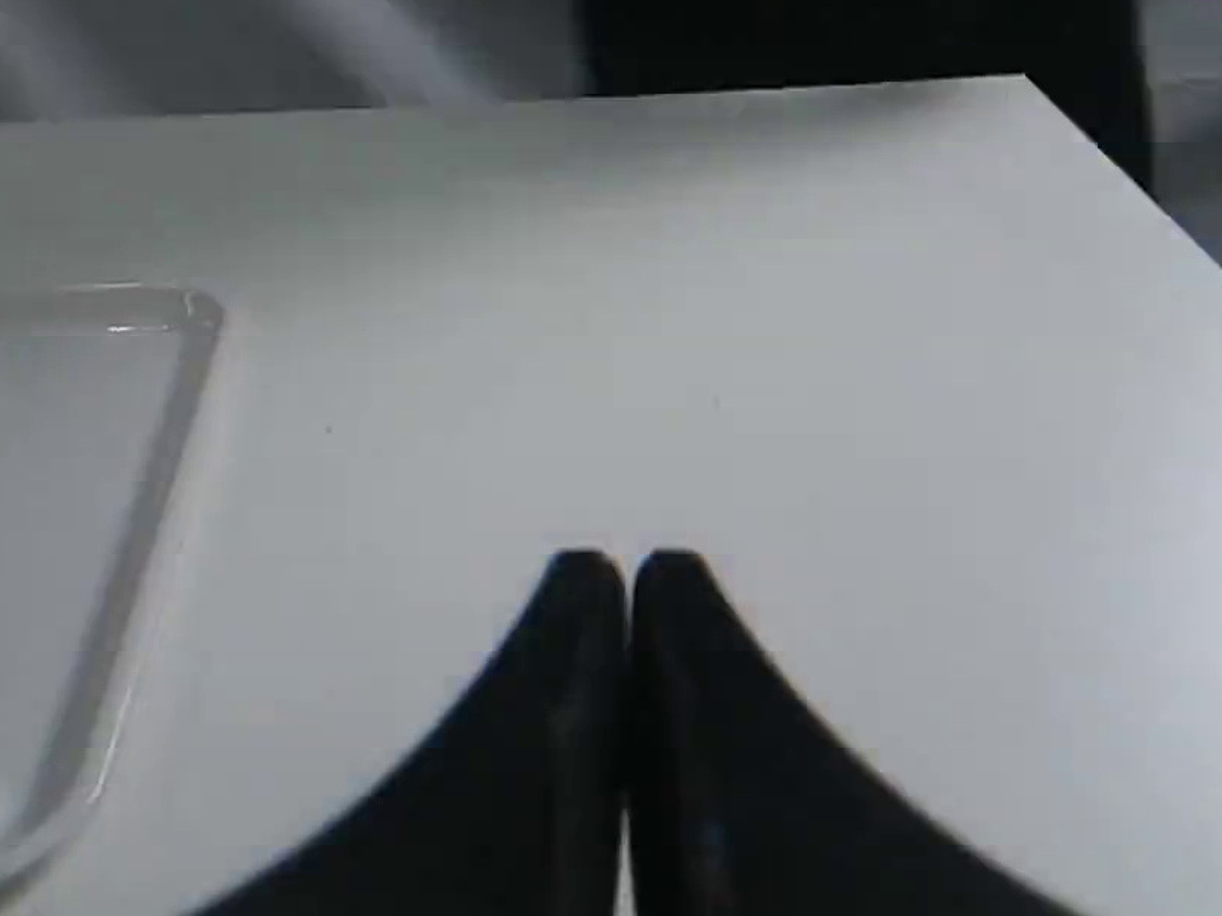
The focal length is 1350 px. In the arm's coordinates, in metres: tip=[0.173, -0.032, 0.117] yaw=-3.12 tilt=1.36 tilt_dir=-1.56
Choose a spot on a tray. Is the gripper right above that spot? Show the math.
Tray: at (158, 486)
Going straight down, the gripper lands: below the image
Gap right in the image ~ -0.132 m
Gap up in the image ~ 0.232 m
Image right, in the arm's axes = (cos(yaw), sin(yaw)) = (cos(-3.12), sin(-3.12)) = (-1.000, -0.022)
Image up, in the arm's axes = (-sin(yaw), cos(yaw)) = (0.022, -1.000)
Move = gap right * image right + gap up * image up = -0.132 * (-1.000, -0.022) + 0.232 * (0.022, -1.000) = (0.137, -0.229) m
New position = tip + move = (0.173, -0.032) + (0.137, -0.229) = (0.310, -0.261) m
Distance to move = sqrt(0.137**2 + (-0.229)**2) = 0.267 m
Lined up (within 0.02 m)? 0.267 >= 0.02, so no
